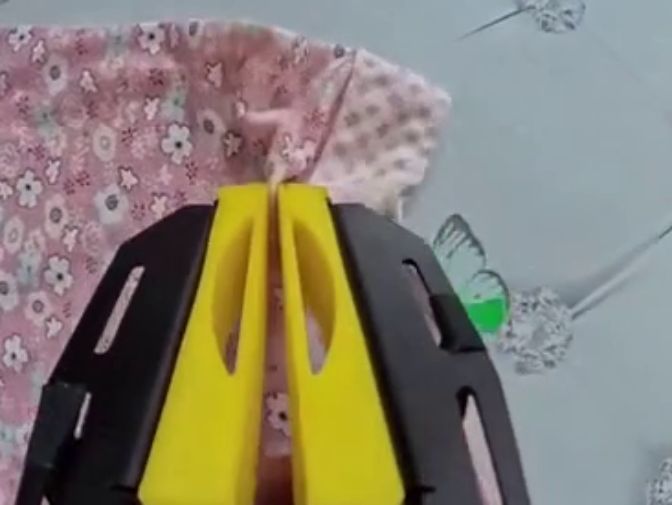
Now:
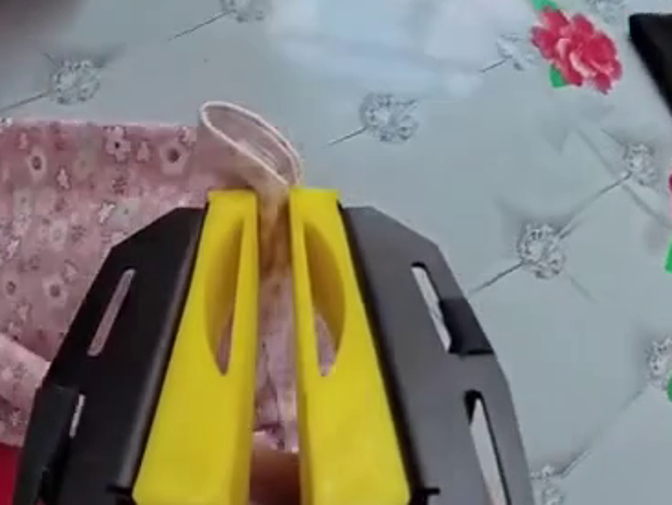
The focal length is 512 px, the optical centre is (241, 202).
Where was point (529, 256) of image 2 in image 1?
out of view
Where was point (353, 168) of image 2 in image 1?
[500, 65]
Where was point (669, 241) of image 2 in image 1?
out of view
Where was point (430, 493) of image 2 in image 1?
on the gripper
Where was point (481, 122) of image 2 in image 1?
[655, 7]
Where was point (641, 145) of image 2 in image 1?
out of view
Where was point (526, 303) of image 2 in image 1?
out of view
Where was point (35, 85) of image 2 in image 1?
out of view
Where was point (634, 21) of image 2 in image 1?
out of view
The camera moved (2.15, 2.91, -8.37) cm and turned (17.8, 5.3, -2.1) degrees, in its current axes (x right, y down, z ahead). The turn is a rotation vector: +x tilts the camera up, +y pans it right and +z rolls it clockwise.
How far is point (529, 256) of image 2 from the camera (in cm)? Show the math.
Match in image 1: out of view, so can't triangulate
Estimated depth: about 26.4 cm
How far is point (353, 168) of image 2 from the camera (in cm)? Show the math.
Match in image 1: (500, 65)
Lens distortion: too large to triangulate
Estimated depth: about 27.8 cm
